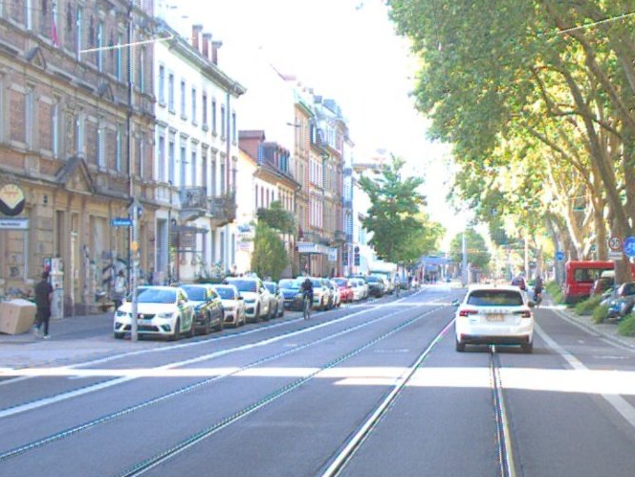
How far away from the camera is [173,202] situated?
75653 mm

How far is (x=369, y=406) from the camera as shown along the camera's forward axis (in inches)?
757

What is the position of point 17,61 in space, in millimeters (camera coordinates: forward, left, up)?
(50846, 9417, 5336)

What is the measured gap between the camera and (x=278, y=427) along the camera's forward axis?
54.4ft

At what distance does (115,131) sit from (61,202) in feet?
28.9

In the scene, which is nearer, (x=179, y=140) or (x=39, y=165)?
(x=39, y=165)

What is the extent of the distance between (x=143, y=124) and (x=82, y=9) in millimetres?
9725

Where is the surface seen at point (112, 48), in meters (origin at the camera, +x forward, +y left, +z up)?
(63.73, 8.12, 7.24)

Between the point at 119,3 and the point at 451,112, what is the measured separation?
14498 mm

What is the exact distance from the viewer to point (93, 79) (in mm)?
60534

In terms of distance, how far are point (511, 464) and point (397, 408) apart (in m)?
5.66

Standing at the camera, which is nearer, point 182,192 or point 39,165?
point 39,165

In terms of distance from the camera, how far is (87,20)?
59769 millimetres

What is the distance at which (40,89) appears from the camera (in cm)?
5359

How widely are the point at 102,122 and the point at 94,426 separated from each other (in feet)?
152

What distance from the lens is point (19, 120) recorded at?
5117cm

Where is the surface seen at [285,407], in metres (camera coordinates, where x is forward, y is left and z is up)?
(19.33, 0.38, -1.99)

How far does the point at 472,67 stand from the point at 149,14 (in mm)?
26429

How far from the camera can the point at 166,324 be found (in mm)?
43737

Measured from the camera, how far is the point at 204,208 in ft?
257
